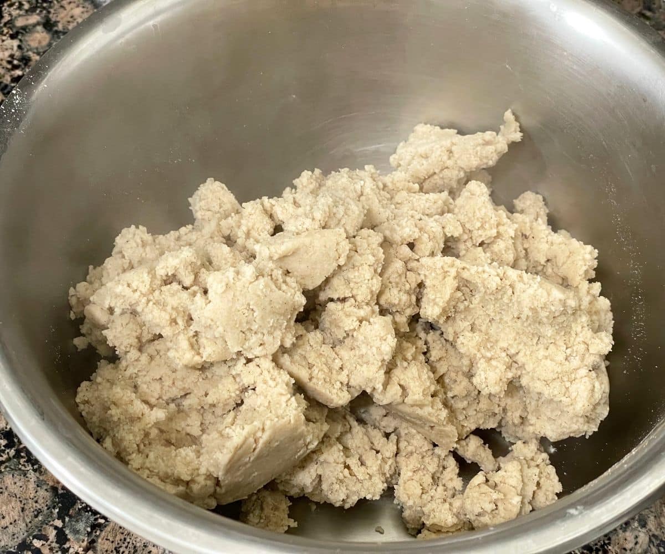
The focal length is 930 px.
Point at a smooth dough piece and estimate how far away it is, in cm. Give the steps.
Position in the image: (200, 422)
Endpoints: (76, 402), (318, 440)
Apparent span = sqrt((318 - 76)^2 + (440 - 402)^2) = 245 px
Actual span ≈ 6.9 cm
Depth = focal length * actual span / apparent span = 930 * 6.9 / 245 = 26.2 cm
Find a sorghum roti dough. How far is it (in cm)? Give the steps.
Position in the image: (352, 342)
Endpoints: (77, 345), (612, 322)
Apparent span = sqrt((612 - 77)^2 + (345 - 322)^2) = 535 px
Actual span ≈ 16.2 cm
Depth = focal length * actual span / apparent span = 930 * 16.2 / 535 = 28.2 cm
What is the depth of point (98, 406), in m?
0.27
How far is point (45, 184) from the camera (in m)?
0.28
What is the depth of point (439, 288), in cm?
28.5
